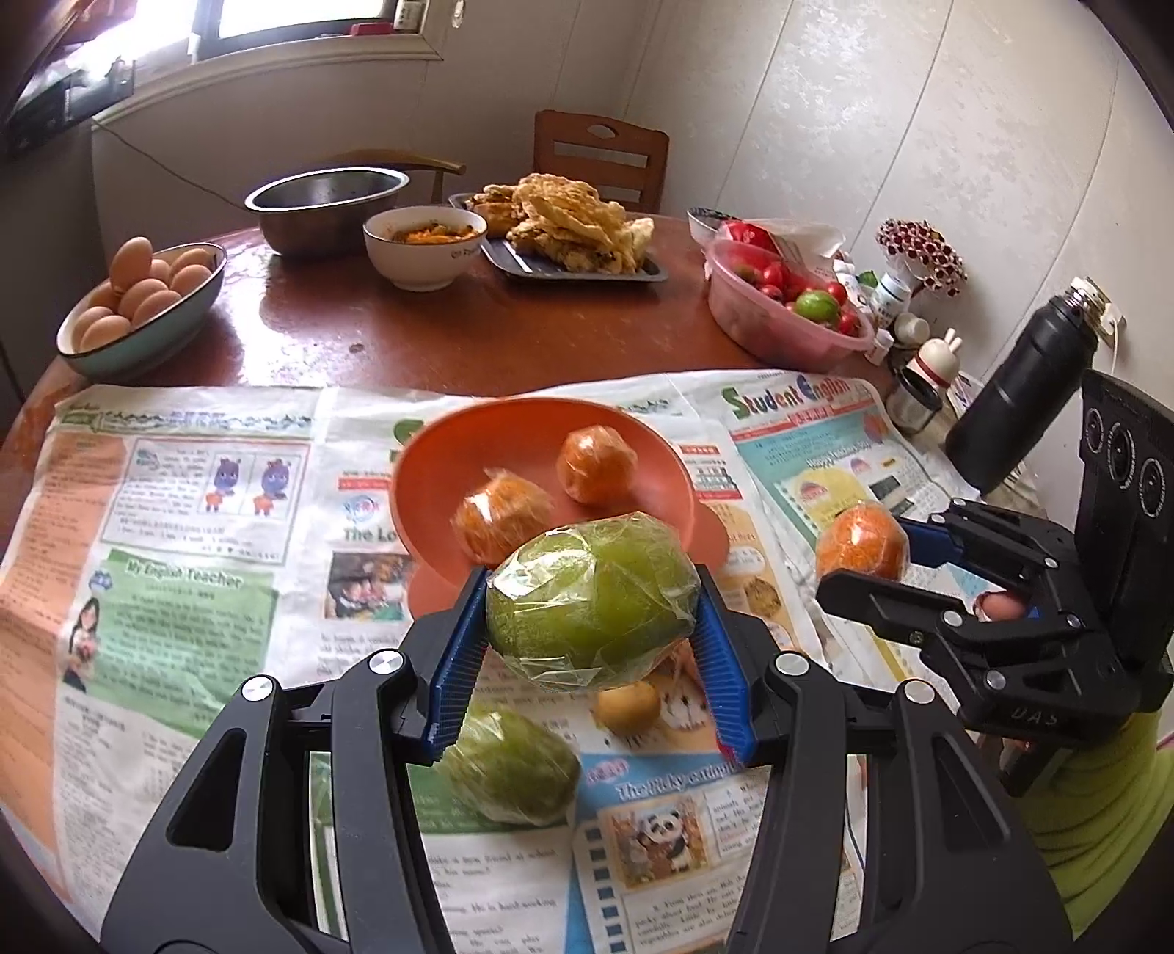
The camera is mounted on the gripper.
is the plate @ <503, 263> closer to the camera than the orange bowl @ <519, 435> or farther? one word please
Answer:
farther
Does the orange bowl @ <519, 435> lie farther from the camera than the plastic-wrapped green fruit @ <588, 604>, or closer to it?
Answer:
farther
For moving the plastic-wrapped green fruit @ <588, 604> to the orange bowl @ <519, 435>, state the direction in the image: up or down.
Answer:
up
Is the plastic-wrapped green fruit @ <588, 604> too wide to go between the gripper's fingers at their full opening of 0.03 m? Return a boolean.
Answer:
true
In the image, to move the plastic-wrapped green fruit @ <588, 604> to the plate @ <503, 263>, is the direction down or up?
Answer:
up
